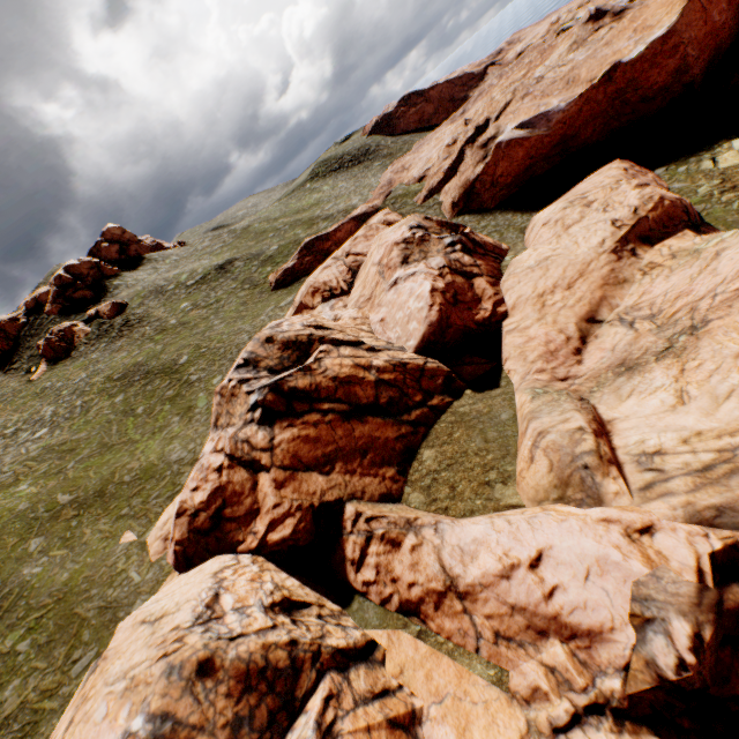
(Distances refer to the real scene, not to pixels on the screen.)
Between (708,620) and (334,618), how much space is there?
11.8m

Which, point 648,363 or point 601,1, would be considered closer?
point 648,363

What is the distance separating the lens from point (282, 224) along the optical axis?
60.0 m

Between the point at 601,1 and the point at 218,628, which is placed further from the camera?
the point at 601,1

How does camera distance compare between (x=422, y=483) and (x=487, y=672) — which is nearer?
(x=487, y=672)

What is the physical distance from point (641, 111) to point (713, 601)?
44904 mm

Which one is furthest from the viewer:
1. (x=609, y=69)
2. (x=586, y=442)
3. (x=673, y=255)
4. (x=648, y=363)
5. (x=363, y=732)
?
(x=609, y=69)

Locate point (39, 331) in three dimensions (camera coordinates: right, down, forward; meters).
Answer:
(-47.68, -5.43, 53.44)

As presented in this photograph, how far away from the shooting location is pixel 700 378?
47.8 ft

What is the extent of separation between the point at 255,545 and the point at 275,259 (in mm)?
41495

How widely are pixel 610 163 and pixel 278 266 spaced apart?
37018 millimetres

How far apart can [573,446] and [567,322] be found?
343 inches

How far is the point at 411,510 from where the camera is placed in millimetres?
17219

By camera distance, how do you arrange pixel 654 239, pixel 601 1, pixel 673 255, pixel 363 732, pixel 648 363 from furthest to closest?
pixel 601 1 → pixel 654 239 → pixel 673 255 → pixel 648 363 → pixel 363 732

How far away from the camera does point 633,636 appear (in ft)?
34.1

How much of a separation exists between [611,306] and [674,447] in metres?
9.84

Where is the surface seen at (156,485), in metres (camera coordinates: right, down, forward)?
(-14.48, 7.89, 25.11)

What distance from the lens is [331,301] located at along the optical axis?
33.6 m

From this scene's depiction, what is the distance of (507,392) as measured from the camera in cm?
2053

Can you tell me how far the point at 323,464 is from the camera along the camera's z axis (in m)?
18.1

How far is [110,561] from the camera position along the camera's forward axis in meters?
21.4

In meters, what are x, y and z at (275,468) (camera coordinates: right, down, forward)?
(-4.51, 4.73, 17.70)

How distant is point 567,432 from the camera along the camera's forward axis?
49.3 ft
